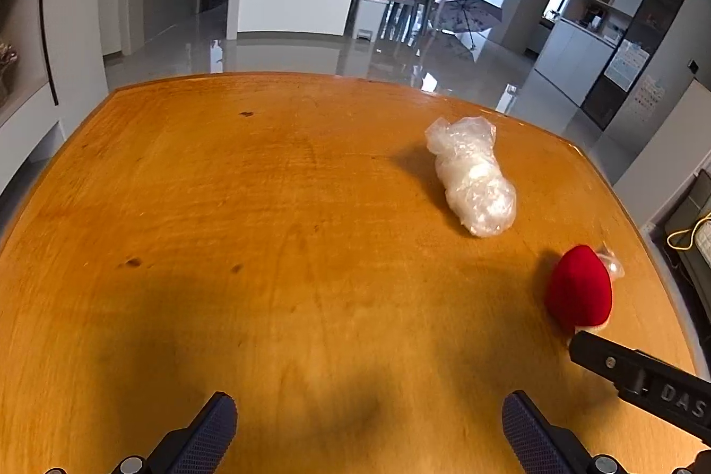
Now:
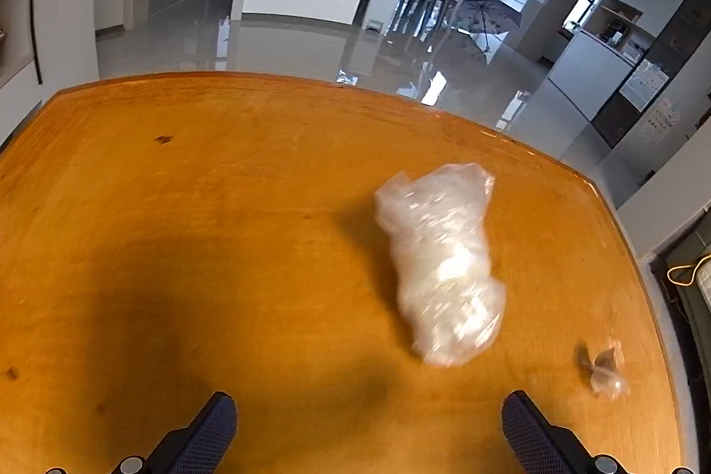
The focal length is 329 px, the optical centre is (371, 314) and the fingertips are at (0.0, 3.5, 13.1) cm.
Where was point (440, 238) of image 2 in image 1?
[469, 154]
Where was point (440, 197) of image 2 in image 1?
[463, 133]
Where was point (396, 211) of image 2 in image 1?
[440, 140]
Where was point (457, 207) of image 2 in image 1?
[475, 139]
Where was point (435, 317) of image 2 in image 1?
[473, 200]
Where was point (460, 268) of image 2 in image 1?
[484, 170]
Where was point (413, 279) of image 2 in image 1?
[455, 181]
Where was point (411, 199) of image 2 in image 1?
[448, 132]
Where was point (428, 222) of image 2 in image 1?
[460, 145]
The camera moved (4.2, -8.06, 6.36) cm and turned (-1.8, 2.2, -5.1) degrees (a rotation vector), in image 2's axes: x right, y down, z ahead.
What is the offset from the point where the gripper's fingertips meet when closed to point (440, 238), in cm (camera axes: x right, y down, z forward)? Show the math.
In image 1: (469, 154)
Lens distortion: too large to triangulate
Depth by eye ≈ 15.6 cm
Right of the camera ≈ 3.4 cm
Down from the camera ≈ -3.8 cm
Offset = (right, down, depth) − fingertips = (3.4, -3.8, 15.6) − (0.0, 3.5, 13.1) = (3.4, -7.3, 2.5) cm
Would closing now pinch that exact spot? no
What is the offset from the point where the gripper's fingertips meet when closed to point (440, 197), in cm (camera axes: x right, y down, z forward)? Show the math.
In image 1: (463, 133)
Lens distortion: too large to triangulate
Depth by eye ≈ 16.0 cm
Right of the camera ≈ 3.5 cm
Down from the camera ≈ -6.1 cm
Offset = (right, down, depth) − fingertips = (3.5, -6.1, 16.0) − (0.0, 3.5, 13.1) = (3.5, -9.6, 2.9) cm
Would closing now pinch that exact spot? no
